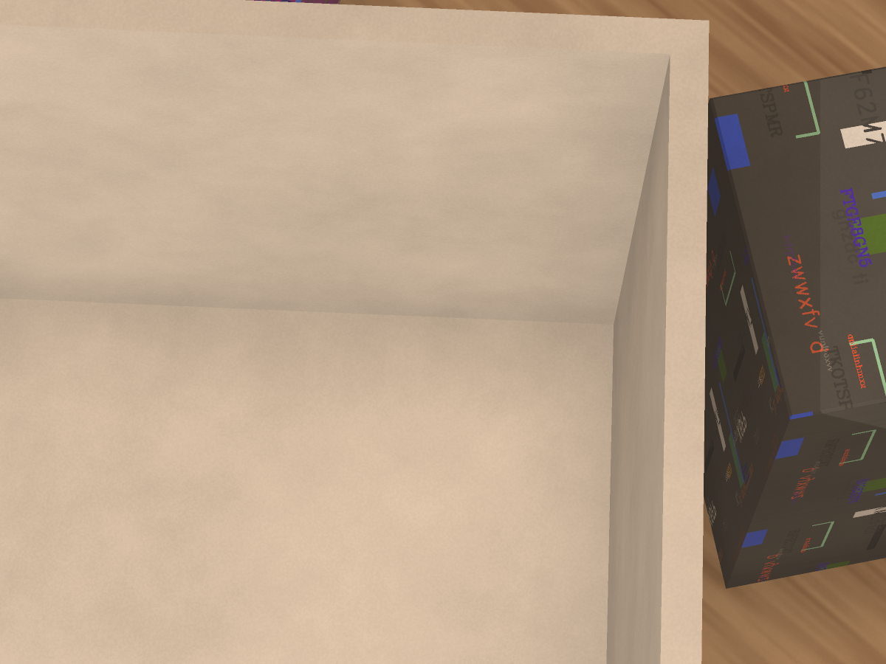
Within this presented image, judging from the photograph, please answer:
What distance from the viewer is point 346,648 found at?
110.5 cm

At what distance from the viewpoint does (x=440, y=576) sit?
1.11m

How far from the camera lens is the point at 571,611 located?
111.1 centimetres

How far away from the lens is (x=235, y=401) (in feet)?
3.71

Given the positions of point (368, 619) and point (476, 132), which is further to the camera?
point (368, 619)

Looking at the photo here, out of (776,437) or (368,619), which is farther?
(368,619)

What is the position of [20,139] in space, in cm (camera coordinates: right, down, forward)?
(-12.4, -5.7, 101.4)

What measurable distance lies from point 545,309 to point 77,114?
8.02 inches

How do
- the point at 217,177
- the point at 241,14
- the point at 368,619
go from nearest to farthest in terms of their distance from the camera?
the point at 241,14 → the point at 217,177 → the point at 368,619

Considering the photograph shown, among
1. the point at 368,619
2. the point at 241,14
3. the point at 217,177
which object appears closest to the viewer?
the point at 241,14

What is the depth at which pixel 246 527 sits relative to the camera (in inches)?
44.01

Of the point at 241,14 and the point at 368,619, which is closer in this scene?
the point at 241,14

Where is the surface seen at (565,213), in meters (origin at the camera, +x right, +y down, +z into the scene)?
(0.037, -0.036, 1.053)

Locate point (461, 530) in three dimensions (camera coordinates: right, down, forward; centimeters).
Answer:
(0.6, 6.4, 111.9)

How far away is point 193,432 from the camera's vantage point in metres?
1.13

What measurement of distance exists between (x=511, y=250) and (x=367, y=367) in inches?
3.14

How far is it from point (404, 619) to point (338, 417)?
72 millimetres

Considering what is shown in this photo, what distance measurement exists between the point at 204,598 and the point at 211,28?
0.786 ft

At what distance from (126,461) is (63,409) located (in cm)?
2.7

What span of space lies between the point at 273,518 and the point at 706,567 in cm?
14.1

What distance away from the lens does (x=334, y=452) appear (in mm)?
1127

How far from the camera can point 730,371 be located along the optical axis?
1.03 metres

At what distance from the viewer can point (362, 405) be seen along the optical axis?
1133 mm
